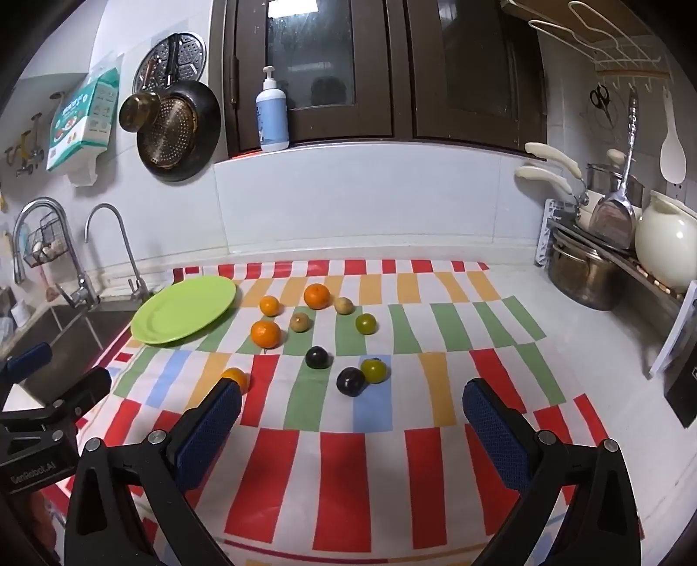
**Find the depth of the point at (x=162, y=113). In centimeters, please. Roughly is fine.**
33 centimeters.

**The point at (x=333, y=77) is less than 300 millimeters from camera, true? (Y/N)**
N.

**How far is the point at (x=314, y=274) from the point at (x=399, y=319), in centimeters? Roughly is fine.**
22 centimeters.

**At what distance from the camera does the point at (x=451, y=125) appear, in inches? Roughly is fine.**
18 inches.

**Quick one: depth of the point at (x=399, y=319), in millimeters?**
389 millimeters.

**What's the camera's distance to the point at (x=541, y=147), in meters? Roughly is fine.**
0.35 meters.

